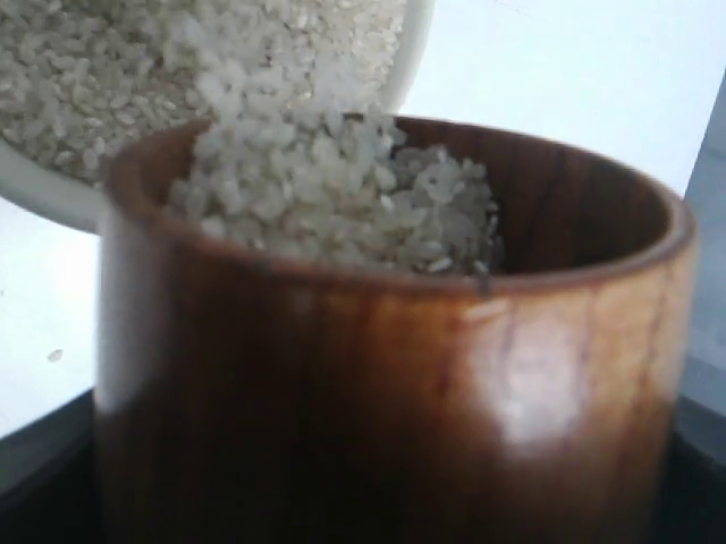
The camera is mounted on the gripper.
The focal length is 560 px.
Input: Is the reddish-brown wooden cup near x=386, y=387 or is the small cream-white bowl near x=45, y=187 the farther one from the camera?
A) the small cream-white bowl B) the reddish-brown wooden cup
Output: A
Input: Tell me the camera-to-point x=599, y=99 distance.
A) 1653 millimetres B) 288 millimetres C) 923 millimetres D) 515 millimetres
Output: B
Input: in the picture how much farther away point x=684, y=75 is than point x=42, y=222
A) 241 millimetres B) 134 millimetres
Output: B
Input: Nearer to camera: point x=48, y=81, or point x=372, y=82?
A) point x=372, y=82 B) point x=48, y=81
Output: B
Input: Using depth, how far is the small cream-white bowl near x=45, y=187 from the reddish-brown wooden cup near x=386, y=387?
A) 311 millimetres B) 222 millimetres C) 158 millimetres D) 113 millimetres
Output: D
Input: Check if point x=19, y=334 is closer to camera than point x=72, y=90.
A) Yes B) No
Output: B
